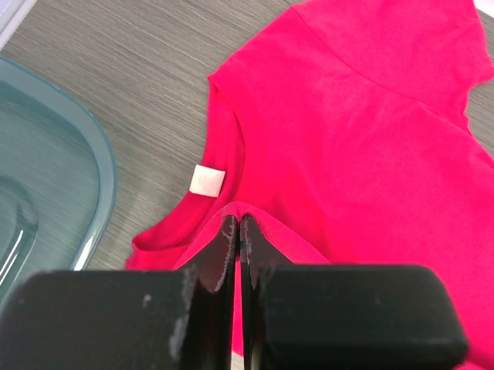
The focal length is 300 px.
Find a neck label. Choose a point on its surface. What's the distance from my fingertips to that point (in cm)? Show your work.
Where the fingertips would meet: pixel (240, 223), depth ≈ 14.9 cm
Neck label: pixel (208, 180), depth ≈ 27.9 cm
Ahead = object depth - fingertip depth = 27.9 - 14.9 = 13.0 cm
Right of the fingertips ≈ -3.3 cm
Down from the fingertips ≈ -2.4 cm
Distance = √(ahead² + right² + down²) = √(13.0² + (-3.3)² + (-2.4)²) = 13.6 cm
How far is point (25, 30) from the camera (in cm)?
30.0
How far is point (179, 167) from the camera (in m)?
0.30
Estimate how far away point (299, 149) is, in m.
0.30
